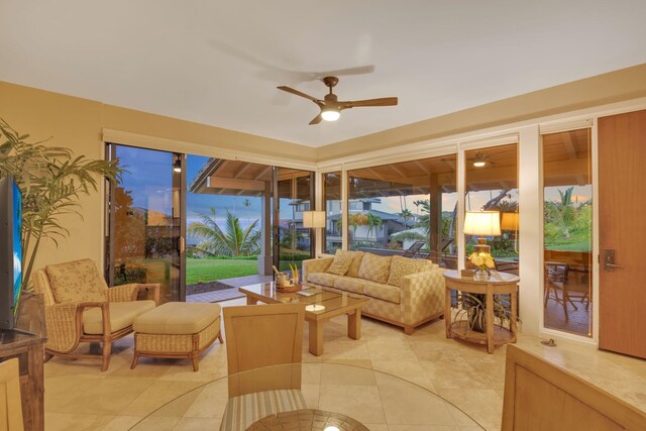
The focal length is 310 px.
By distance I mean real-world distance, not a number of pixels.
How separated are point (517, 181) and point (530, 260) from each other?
3.09 ft

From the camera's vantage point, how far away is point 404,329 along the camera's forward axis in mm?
3617

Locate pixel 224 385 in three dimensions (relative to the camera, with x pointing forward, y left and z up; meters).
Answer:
(1.70, 0.54, -0.94)

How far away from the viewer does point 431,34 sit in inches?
94.9

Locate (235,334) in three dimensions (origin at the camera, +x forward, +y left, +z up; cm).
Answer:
(170, 48, -66)

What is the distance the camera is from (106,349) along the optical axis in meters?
2.69

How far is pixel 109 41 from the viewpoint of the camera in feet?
8.25

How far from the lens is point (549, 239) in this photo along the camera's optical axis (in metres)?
3.47

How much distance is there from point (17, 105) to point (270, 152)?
125 inches

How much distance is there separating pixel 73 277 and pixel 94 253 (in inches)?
29.8

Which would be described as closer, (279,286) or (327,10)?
(327,10)

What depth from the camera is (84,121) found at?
3.68m

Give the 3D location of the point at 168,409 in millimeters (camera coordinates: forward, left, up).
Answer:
(1452, 729, -912)

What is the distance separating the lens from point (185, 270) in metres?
4.46

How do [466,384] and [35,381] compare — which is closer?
[35,381]

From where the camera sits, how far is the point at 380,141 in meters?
5.11

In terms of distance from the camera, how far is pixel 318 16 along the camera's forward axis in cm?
221

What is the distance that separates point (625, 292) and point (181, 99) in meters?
5.12

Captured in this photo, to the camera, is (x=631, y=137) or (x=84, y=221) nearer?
(x=631, y=137)

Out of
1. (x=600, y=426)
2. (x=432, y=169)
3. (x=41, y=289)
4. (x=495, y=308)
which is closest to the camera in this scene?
(x=600, y=426)

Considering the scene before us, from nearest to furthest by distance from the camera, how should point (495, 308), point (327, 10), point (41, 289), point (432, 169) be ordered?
1. point (327, 10)
2. point (41, 289)
3. point (495, 308)
4. point (432, 169)

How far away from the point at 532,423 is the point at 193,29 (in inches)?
118

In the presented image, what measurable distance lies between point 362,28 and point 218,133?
3.15m
